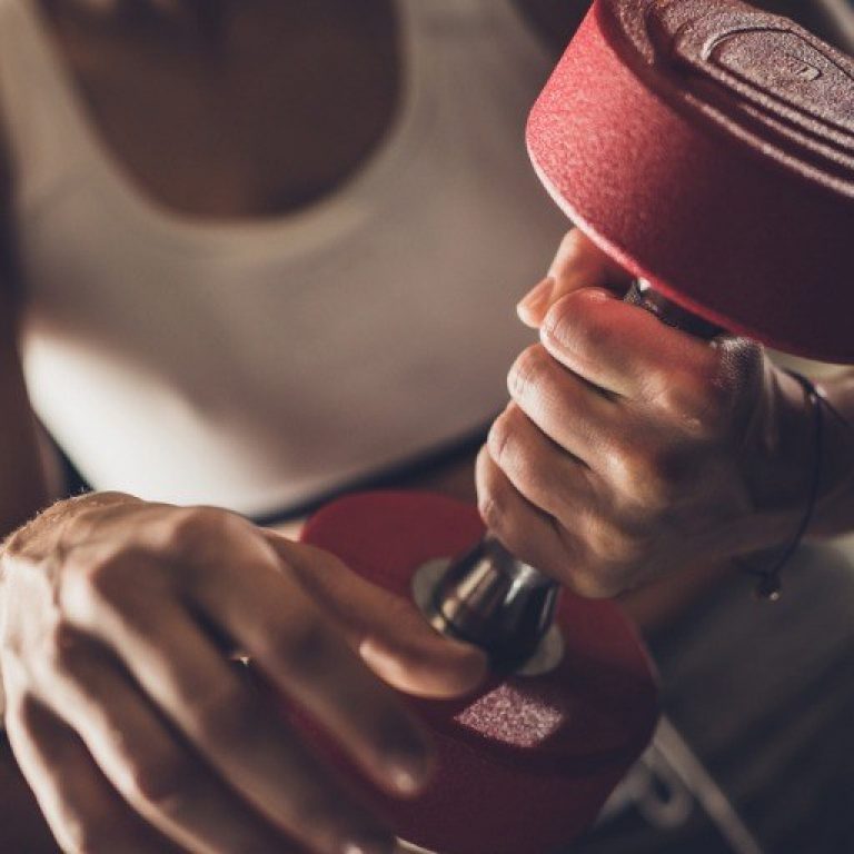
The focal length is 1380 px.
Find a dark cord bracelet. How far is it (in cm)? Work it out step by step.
Position in the image: (817, 440)
Edge pixels: (773, 601), (820, 391)
Size in pixels = √((820 − 773)² + (601 − 391)²) = 215 px
Actual size ≈ 6.8 cm
Depth = focal length × actual size / size in pixels = 1380 × 6.8 / 215 = 43.6 cm
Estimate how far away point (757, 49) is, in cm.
34.2
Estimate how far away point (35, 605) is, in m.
0.330
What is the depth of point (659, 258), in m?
0.322
